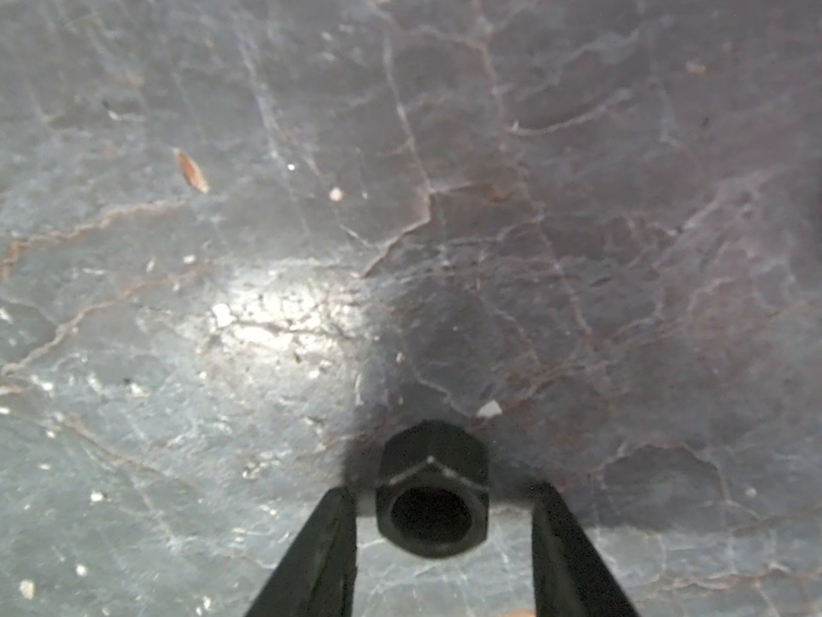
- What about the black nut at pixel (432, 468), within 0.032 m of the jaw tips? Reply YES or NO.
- YES.
